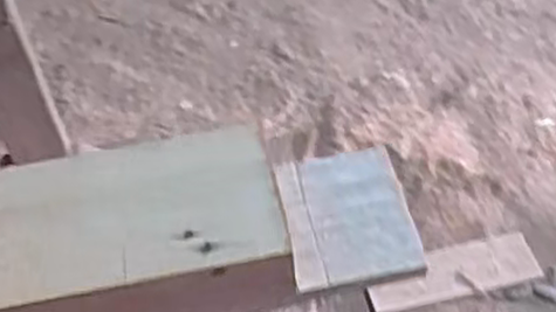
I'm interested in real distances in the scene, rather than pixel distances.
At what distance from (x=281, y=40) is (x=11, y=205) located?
4.042ft

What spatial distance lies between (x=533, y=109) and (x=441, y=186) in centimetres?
23.9

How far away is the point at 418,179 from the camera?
1539 millimetres

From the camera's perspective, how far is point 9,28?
139.2 cm

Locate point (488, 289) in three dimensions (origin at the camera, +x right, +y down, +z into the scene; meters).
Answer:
(0.253, 0.160, 1.065)

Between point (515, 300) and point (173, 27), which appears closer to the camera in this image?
point (515, 300)

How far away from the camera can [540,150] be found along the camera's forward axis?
5.045 ft

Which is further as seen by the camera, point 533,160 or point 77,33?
point 77,33

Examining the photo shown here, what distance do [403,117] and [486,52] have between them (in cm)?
20.5

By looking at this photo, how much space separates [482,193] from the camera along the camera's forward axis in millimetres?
1484

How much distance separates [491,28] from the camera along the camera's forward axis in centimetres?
167.1

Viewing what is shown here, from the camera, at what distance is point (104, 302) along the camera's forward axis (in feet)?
1.738

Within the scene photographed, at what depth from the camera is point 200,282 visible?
1.759 feet

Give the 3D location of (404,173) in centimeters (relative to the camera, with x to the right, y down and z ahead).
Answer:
(22.2, 3.1, 156.0)

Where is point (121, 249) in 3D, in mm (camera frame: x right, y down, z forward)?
(-93, 55, 531)

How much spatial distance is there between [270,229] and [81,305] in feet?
0.395

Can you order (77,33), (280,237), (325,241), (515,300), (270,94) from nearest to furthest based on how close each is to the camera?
(280,237)
(325,241)
(515,300)
(270,94)
(77,33)

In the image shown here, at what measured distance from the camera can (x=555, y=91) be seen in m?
1.583

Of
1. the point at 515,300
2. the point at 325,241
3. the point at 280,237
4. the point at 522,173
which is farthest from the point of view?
the point at 522,173

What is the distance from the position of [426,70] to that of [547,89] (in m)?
0.221

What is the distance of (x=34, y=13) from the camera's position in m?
1.933

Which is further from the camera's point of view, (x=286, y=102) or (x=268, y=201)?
(x=286, y=102)

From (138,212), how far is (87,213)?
1.36 inches
